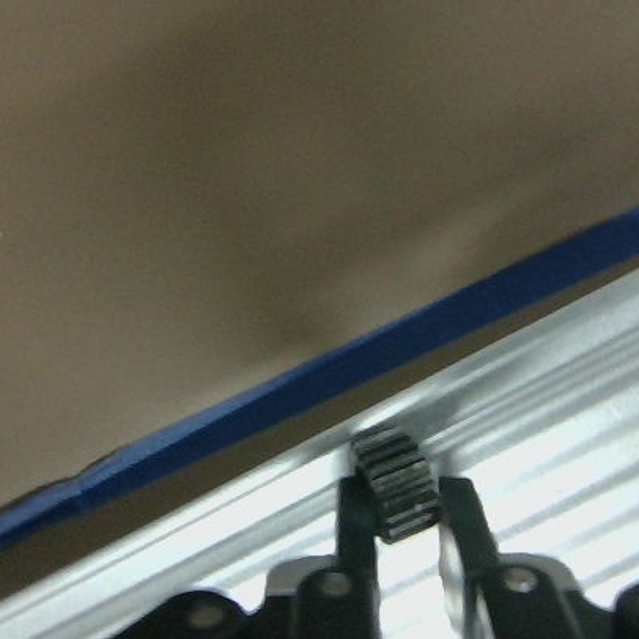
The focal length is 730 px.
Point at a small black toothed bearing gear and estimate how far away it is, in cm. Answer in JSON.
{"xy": [391, 465], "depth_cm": 14.9}
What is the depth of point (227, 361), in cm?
16.4
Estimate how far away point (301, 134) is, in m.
0.158
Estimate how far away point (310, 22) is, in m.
0.155
